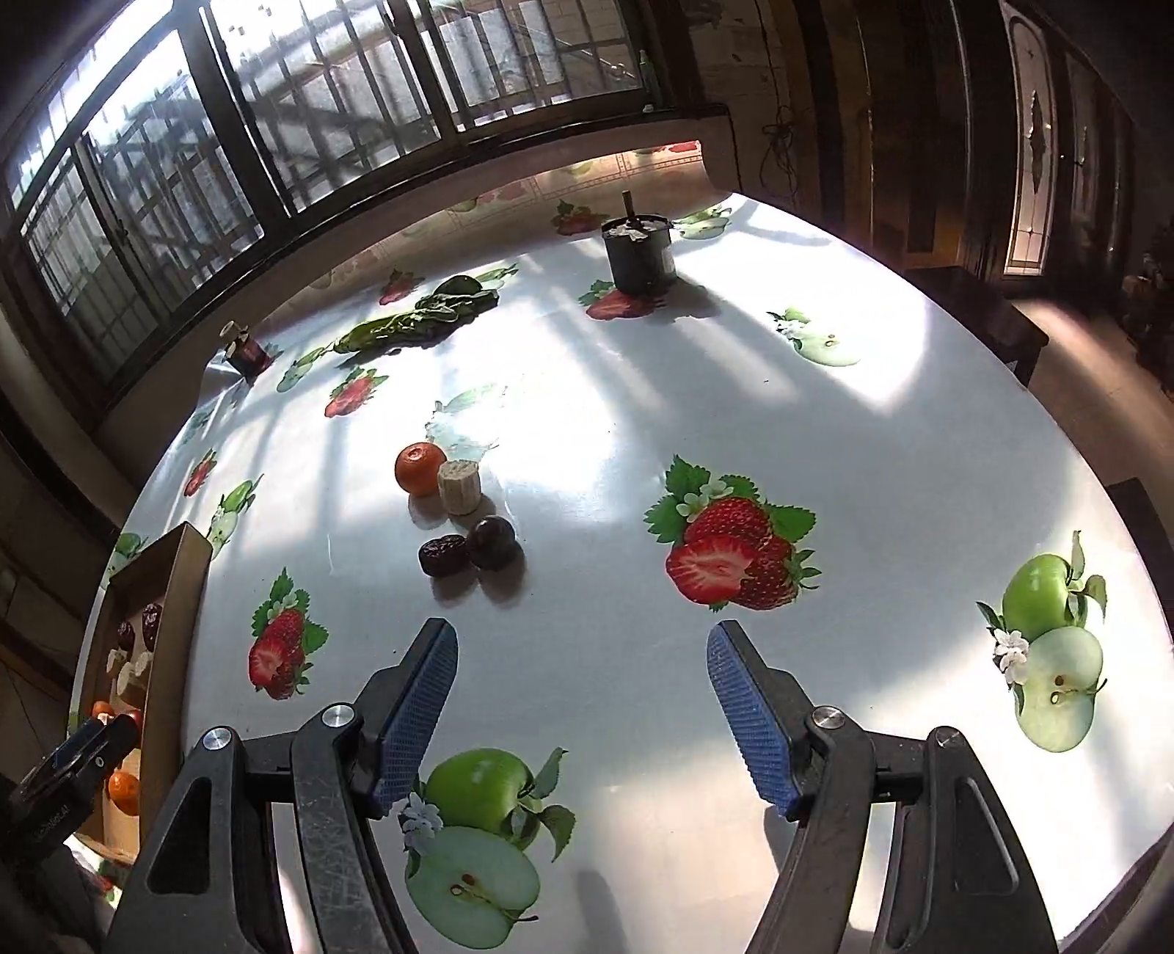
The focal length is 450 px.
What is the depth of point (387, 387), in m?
0.364
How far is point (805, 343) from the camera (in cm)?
26.4
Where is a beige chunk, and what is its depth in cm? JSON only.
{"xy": [458, 478], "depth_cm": 23.0}
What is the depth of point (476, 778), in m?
0.156
